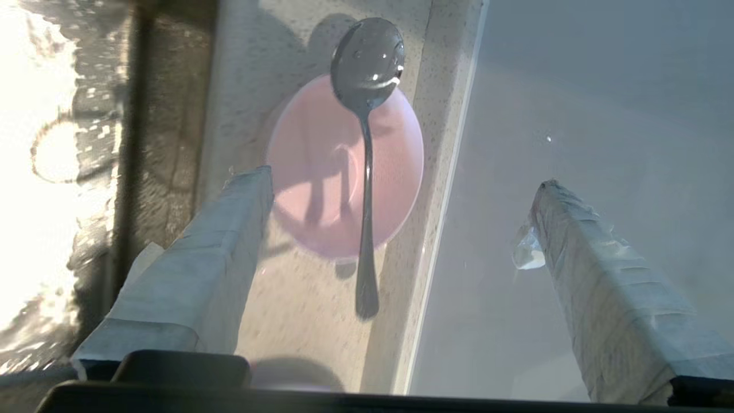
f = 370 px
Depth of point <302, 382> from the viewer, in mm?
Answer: approx. 301 mm
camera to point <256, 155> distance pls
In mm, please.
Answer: approx. 250 mm
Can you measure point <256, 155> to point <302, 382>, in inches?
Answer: approx. 7.3 in
